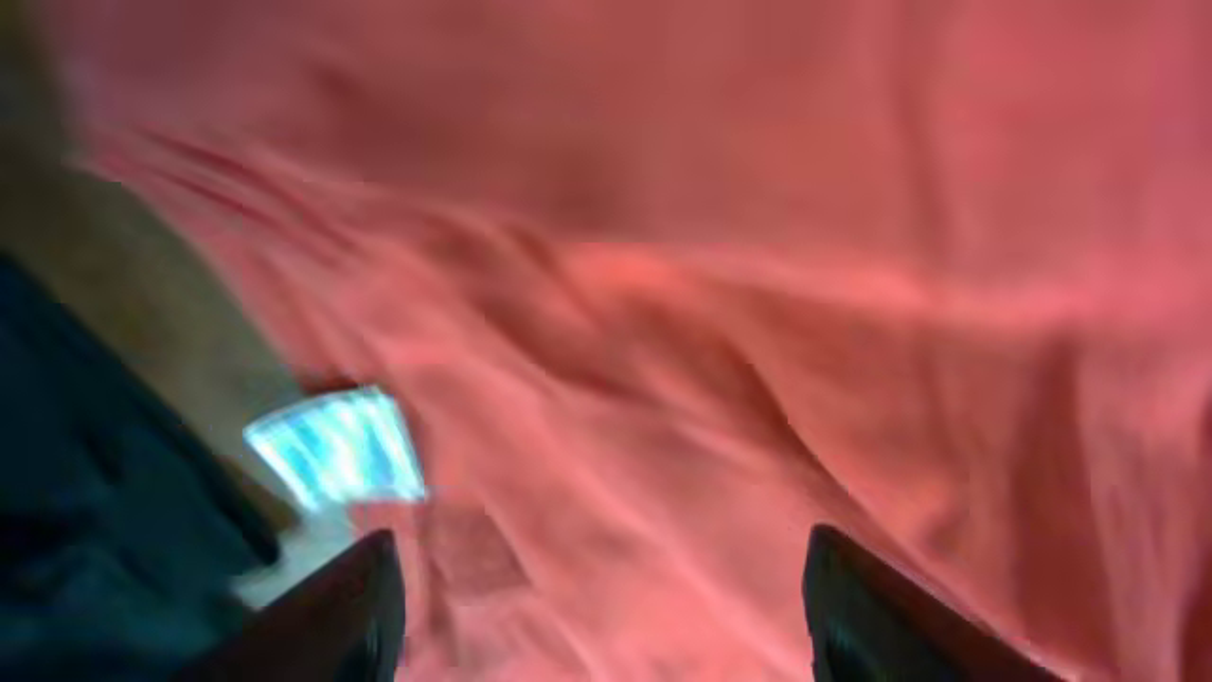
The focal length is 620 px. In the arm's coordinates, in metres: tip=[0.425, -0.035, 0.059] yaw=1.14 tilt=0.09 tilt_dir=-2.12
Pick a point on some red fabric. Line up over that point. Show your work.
Red fabric: at (750, 258)
Where the gripper would land: (628, 364)
Offset right in the image ≈ 0.027 m
Offset up in the image ≈ 0.029 m
Image right, in the arm's axes = (cos(yaw), sin(yaw)) = (cos(1.14), sin(1.14)) = (0.418, 0.909)
Image up, in the arm's axes = (-sin(yaw), cos(yaw)) = (-0.909, 0.418)
Move = offset right × image right + offset up × image up = 0.027 × (0.418, 0.909) + 0.029 × (-0.909, 0.418) = (-0.015, 0.037) m
Target = tip + move = (0.425, -0.035) + (-0.015, 0.037) = (0.410, 0.002) m
Distance to move = √((-0.015)² + 0.037²) = 0.040 m
Lined up before the move (within 0.02 m)? 0.040 ≥ 0.02, so no
